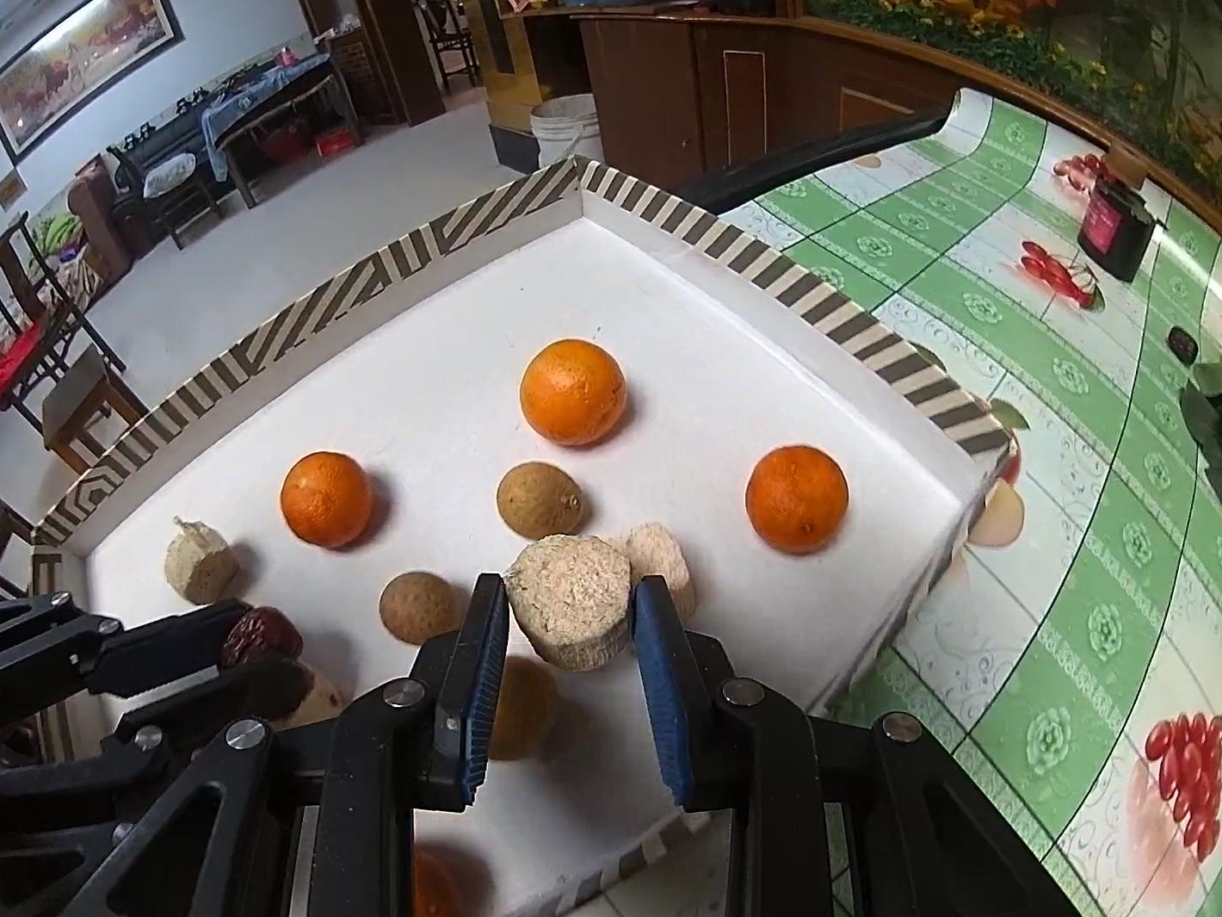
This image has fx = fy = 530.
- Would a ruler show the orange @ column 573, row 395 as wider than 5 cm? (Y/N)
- N.
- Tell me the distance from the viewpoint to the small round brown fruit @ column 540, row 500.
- About 14.8 cm.
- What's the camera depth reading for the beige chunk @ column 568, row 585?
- About 11.6 cm.
